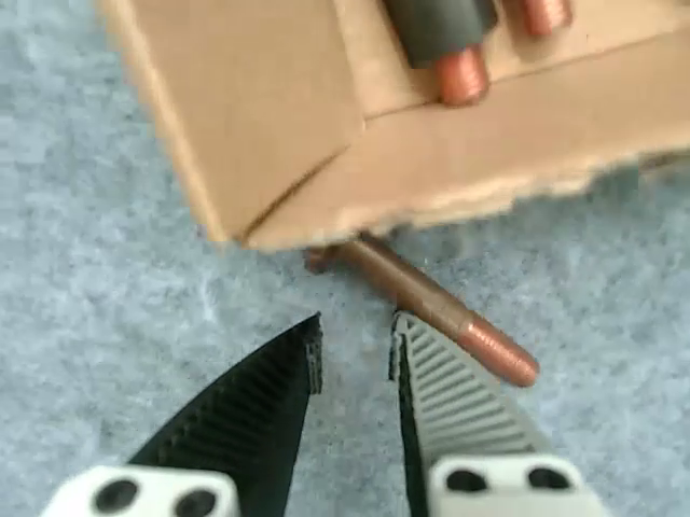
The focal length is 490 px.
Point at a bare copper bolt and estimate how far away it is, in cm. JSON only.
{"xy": [417, 295], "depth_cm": 11.8}
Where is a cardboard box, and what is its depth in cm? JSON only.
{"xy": [303, 131], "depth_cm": 8.1}
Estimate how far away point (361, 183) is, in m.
0.075
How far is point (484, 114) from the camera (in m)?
0.087
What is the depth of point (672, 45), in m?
0.091
